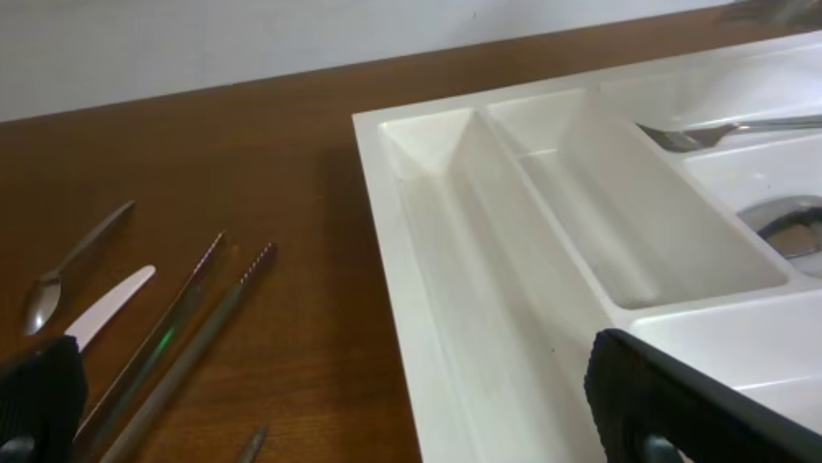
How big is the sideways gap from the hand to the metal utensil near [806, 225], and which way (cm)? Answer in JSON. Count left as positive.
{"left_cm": -26.9}
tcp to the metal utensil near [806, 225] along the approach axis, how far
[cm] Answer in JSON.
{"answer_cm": 19.0}
